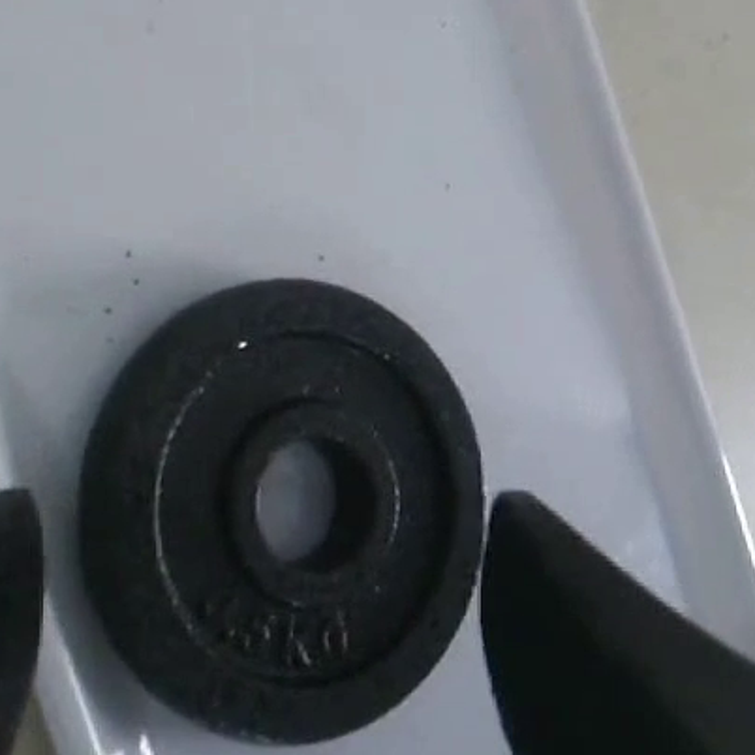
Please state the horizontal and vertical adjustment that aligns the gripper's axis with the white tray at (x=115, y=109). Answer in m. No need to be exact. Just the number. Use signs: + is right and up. (-0.03, 0.04)
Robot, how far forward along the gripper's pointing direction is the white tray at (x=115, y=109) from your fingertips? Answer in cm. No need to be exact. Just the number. 10
